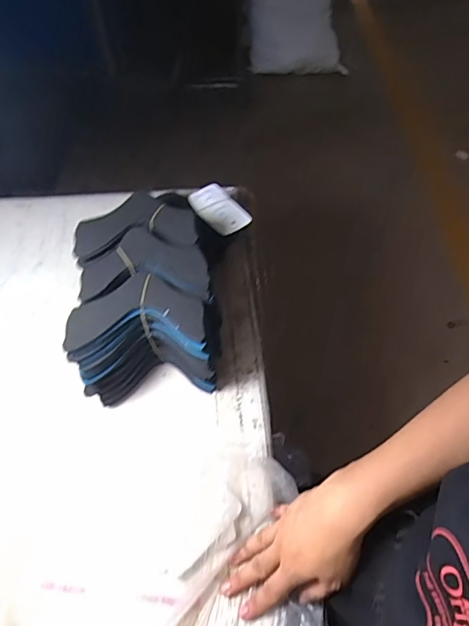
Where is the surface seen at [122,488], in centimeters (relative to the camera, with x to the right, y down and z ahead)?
(-14.0, 21.9, 56.7)

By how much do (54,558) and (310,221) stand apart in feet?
5.143

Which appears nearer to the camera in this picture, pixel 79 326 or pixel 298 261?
pixel 79 326

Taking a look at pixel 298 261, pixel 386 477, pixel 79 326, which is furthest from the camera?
pixel 298 261

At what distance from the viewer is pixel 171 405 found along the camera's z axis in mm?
618

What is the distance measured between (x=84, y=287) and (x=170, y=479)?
0.856 feet

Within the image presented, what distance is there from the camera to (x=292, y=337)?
1913 millimetres

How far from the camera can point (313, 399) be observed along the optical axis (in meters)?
1.867

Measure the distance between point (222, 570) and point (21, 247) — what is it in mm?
592

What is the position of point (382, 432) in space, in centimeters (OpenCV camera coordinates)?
(57.6, 46.8, 176.8)

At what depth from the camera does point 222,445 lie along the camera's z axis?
0.586 m

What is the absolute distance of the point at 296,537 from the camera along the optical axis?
1.433 ft

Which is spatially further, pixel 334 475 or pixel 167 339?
pixel 167 339

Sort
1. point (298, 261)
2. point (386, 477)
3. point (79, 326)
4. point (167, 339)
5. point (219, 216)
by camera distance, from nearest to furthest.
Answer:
point (386, 477) < point (79, 326) < point (167, 339) < point (219, 216) < point (298, 261)

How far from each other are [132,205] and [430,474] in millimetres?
467

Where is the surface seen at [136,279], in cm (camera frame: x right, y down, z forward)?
(-11.8, -4.1, 54.9)

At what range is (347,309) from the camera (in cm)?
187.6

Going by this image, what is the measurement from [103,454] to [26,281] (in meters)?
0.323

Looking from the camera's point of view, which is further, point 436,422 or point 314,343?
point 314,343

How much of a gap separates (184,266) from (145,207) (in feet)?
0.383

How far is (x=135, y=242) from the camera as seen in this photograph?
0.568 metres

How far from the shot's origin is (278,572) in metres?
0.455

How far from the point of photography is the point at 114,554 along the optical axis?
20.51 inches
